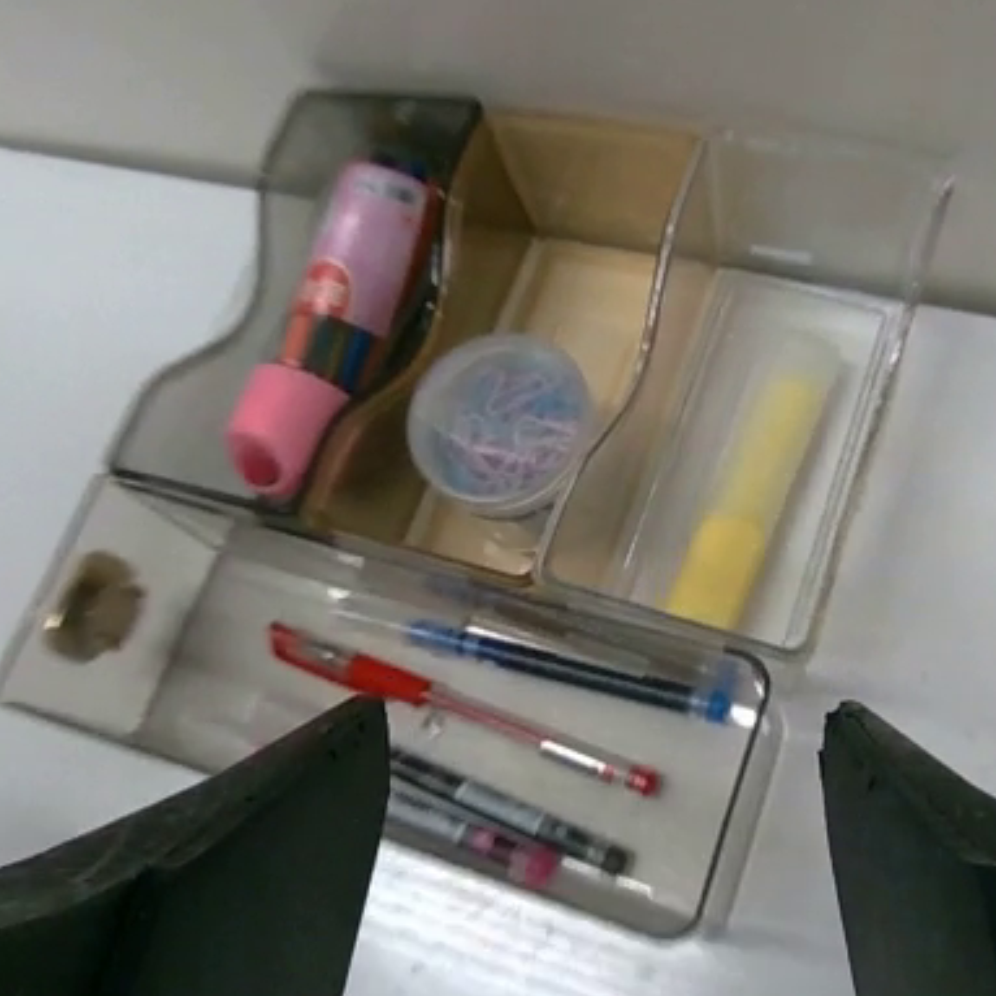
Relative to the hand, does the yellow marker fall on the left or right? Right
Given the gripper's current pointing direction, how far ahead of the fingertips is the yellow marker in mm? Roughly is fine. 172mm
